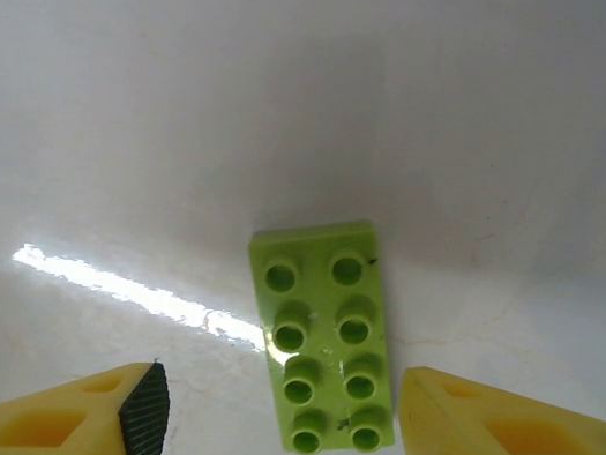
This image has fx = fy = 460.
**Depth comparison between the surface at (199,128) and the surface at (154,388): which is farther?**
the surface at (199,128)

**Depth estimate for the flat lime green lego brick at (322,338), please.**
approx. 117 mm

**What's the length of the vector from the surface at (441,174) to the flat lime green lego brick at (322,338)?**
approx. 51 mm

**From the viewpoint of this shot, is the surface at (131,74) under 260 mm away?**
yes

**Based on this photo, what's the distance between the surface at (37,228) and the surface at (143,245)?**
approx. 31 mm

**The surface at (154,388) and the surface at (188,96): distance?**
approx. 68 mm

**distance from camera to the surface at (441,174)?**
approx. 114 mm

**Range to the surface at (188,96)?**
approx. 111 mm

